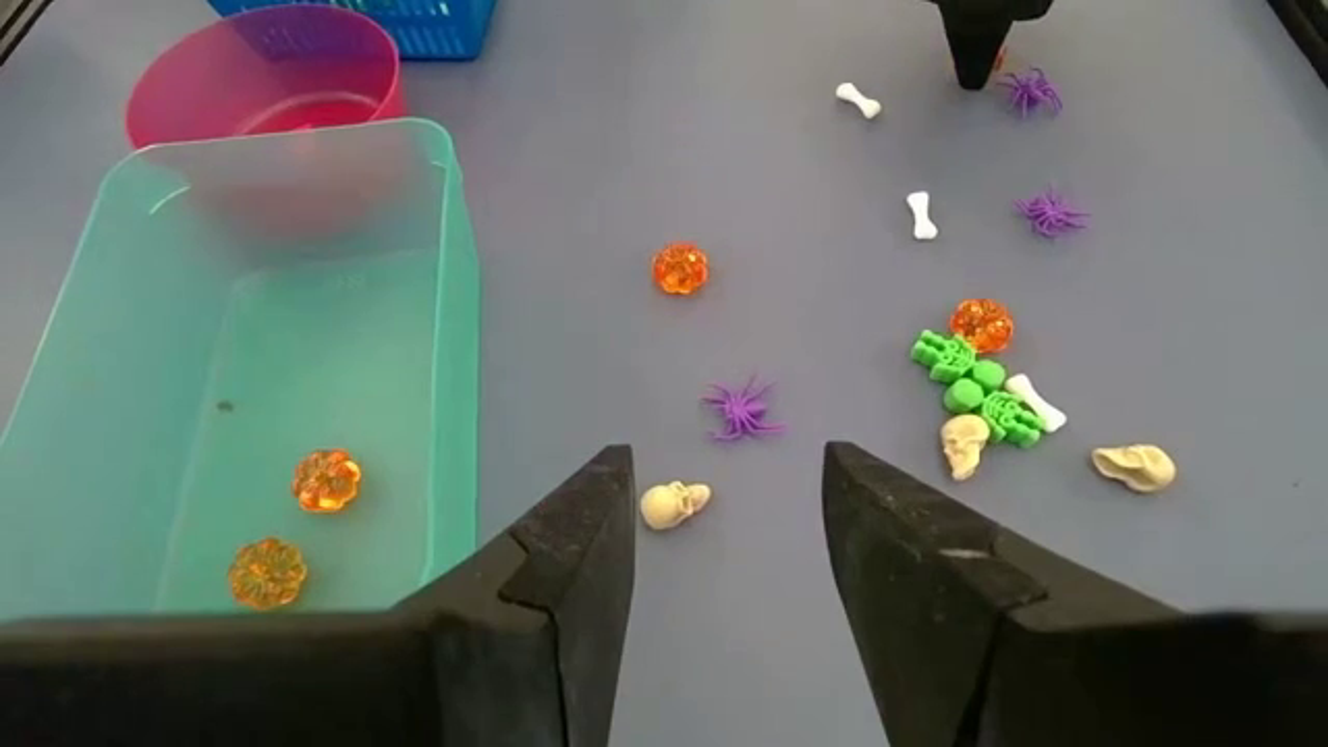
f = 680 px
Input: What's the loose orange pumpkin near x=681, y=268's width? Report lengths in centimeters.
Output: About 2.4 cm, judging by the image.
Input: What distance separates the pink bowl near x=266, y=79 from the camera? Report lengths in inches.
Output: It's about 13.6 in away.
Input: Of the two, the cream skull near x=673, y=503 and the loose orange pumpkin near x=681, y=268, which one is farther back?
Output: The loose orange pumpkin is deeper.
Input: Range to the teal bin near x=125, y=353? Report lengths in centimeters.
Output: 23.8 cm from the camera.
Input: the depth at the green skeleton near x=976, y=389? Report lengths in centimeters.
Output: It's 25.3 cm away.
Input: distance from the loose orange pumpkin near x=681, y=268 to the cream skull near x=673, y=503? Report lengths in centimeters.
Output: They're about 10.6 cm apart.
